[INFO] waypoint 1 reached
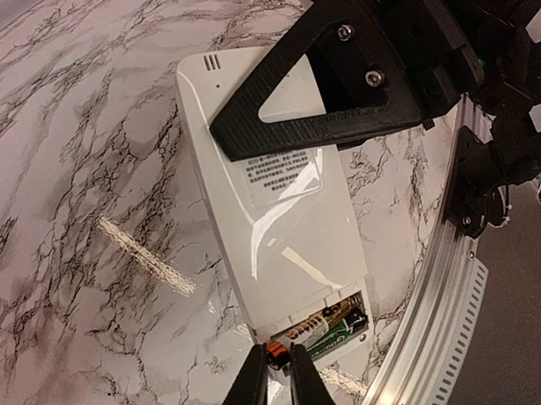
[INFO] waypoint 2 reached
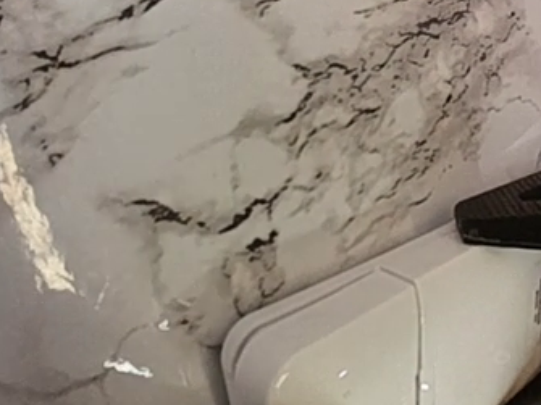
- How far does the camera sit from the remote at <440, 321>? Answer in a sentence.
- From the lens, the remote at <440, 321> is about 106 mm away.
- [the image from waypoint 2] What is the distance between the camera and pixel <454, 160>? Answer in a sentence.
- The distance from the camera to pixel <454, 160> is 130 mm.
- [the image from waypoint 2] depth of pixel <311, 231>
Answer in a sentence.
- From the lens, pixel <311, 231> is about 107 mm away.
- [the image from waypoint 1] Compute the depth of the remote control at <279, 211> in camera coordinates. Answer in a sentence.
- Seen from the camera, the remote control at <279, 211> lies at a depth of 99 mm.
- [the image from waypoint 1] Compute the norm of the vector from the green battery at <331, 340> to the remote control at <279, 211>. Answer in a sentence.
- The direct distance between the green battery at <331, 340> and the remote control at <279, 211> works out to 60 mm.
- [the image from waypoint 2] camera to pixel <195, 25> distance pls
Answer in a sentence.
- Seen from the camera, pixel <195, 25> lies at a depth of 89 mm.
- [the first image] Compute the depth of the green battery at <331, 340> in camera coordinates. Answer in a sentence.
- The camera sees the green battery at <331, 340> at a depth of 110 mm.
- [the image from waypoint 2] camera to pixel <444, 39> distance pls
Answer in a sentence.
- Seen from the camera, pixel <444, 39> lies at a depth of 124 mm.
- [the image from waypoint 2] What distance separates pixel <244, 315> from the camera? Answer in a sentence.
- Looking through the camera, pixel <244, 315> is about 101 mm away.
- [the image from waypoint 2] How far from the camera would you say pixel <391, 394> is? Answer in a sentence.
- Relative to the camera, pixel <391, 394> sits at a depth of 100 mm.
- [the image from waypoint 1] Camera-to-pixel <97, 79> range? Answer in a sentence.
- From where the picture was taken, pixel <97, 79> is about 266 mm away.
